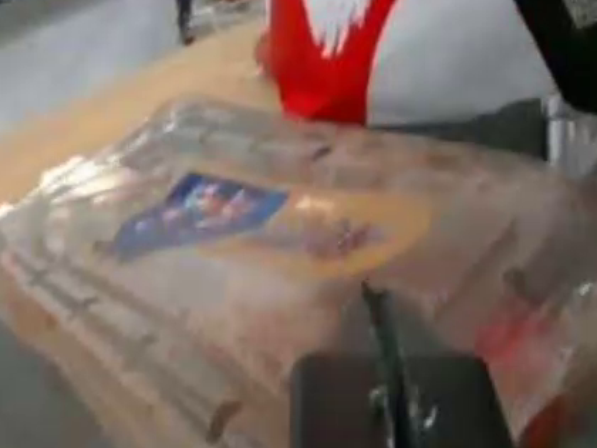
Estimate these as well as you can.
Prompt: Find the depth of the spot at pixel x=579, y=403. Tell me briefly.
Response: About 5.7 inches from the camera.

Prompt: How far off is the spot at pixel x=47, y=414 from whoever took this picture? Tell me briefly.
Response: Close to 8.4 inches.

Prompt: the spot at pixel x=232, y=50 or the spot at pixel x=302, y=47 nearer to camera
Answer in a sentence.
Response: The spot at pixel x=302, y=47 is closer to the camera.

